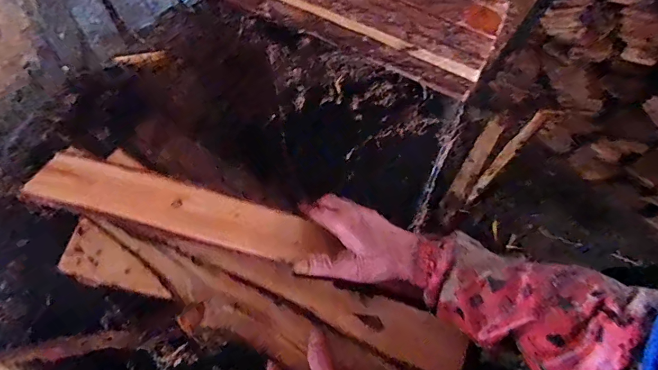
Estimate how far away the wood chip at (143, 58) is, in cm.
58.4
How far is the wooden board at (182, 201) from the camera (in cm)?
44.1
